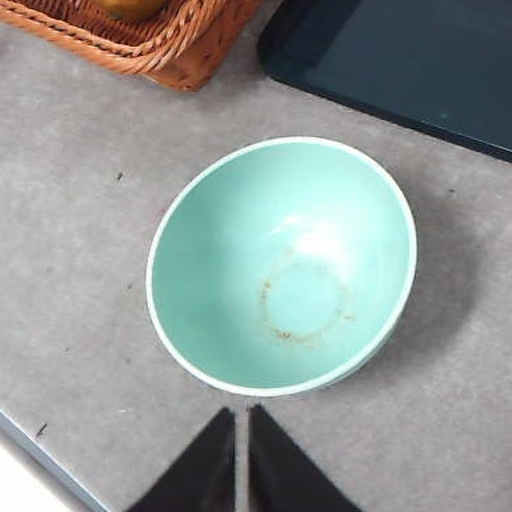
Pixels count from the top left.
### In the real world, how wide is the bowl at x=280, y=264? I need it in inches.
4.9 inches.

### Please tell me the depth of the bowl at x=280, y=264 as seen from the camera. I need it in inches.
12.5 inches.

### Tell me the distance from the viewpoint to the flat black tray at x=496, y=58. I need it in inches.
12.4 inches.

